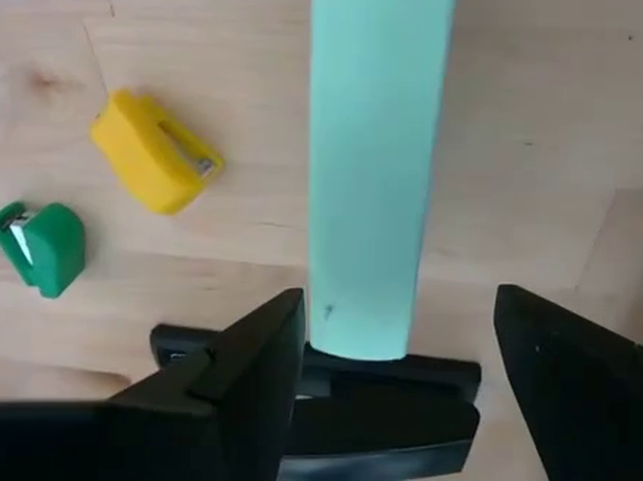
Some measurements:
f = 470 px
By how much should the gripper move forward to bring its tips level with the small yellow staple remover?
Roughly 44 mm.
Please report the left/right offset of the small yellow staple remover from the gripper.
Left: 68 mm.
The small yellow staple remover: how far above or below the gripper axis, as the wrist camera sees it?
Up: 23 mm.
